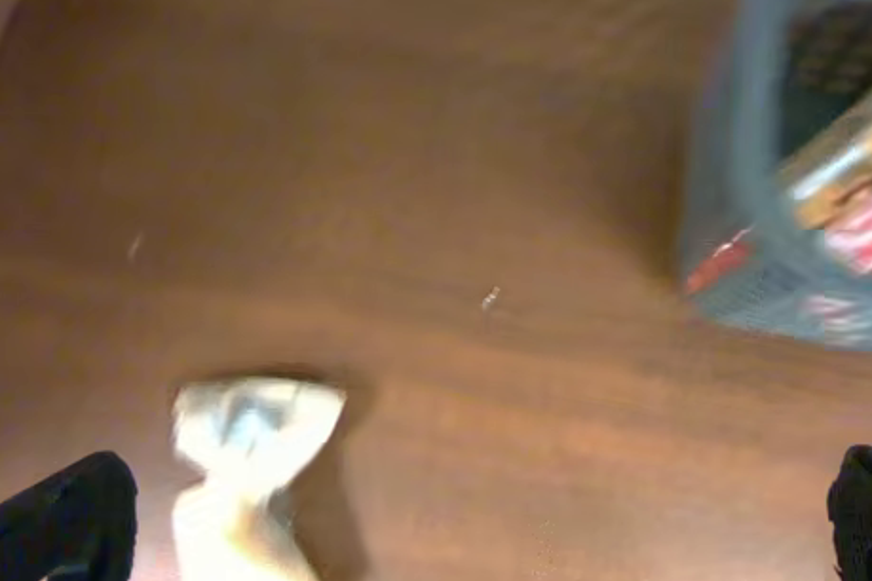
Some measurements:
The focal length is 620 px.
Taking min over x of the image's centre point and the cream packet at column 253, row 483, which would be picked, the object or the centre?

The object.

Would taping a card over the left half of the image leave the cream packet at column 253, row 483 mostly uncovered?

No.

